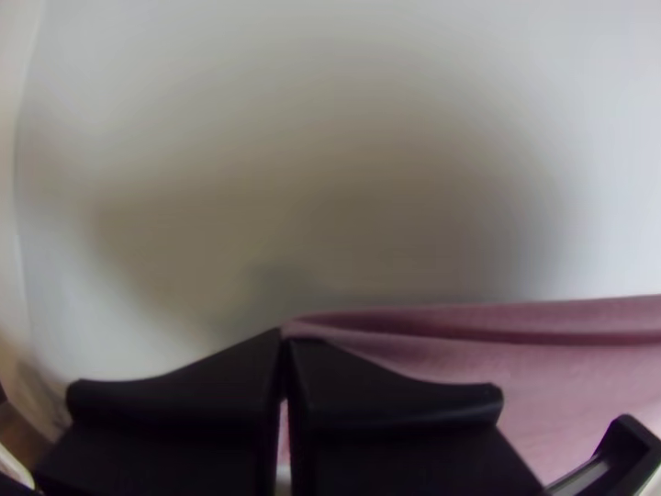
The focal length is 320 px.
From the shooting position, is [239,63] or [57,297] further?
[57,297]

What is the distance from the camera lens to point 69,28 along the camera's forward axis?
1.072 ft

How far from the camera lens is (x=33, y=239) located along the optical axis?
17.10 inches

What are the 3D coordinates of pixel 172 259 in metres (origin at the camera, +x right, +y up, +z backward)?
(-0.215, -0.015, -0.395)

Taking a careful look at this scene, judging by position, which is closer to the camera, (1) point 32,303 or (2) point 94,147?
(2) point 94,147

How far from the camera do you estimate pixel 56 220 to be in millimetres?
413

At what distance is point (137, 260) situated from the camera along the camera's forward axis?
403mm

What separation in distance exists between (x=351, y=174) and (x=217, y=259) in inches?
7.78

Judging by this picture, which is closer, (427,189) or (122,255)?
(427,189)

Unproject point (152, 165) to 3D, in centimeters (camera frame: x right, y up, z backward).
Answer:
(-23.6, 11.4, -36.9)

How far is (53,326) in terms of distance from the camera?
1.566ft

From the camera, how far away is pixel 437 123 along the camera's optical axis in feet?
1.055

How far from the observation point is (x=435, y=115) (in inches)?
12.59

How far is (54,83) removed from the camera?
35.5cm

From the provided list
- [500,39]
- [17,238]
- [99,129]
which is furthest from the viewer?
[17,238]

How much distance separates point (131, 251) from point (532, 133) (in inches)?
22.27

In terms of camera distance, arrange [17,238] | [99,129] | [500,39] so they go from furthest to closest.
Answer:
[17,238], [99,129], [500,39]

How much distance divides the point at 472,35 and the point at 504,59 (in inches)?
1.86

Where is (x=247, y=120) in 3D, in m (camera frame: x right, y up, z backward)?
(-0.094, 0.151, -0.344)

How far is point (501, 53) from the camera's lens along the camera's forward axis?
28.9 cm

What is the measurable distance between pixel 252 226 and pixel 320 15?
275 mm

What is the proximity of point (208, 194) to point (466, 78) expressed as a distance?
343 millimetres

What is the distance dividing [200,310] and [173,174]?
189 millimetres
